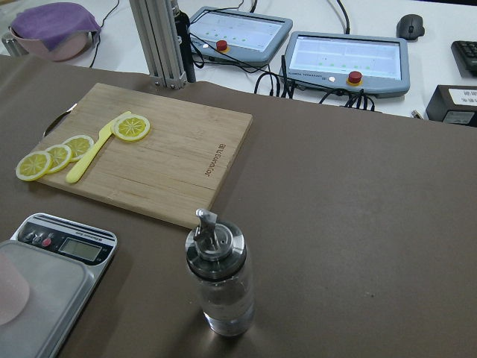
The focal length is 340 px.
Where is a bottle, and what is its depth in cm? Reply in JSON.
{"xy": [218, 257], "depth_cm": 27.9}
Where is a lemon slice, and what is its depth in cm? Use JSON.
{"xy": [35, 164], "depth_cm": 54.7}
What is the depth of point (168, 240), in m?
0.480
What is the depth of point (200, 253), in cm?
27.9
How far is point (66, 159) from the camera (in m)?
0.549
